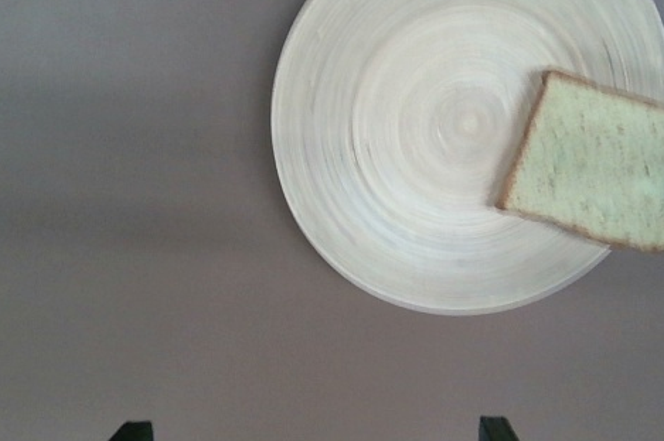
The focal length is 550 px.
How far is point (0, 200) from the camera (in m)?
0.451
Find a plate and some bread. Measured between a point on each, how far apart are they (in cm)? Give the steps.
Plate: at (421, 47), depth ≈ 41.3 cm
Bread: at (615, 167), depth ≈ 40.8 cm
Difference across the image ≈ 17.1 cm
Depth difference = 41.3 − 40.8 = 0.5 cm
Total distance = √(difference across the image² + depth difference²) = √(17.1² + 0.5²) = 17.1 cm
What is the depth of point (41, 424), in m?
0.515
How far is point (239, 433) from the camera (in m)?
0.524
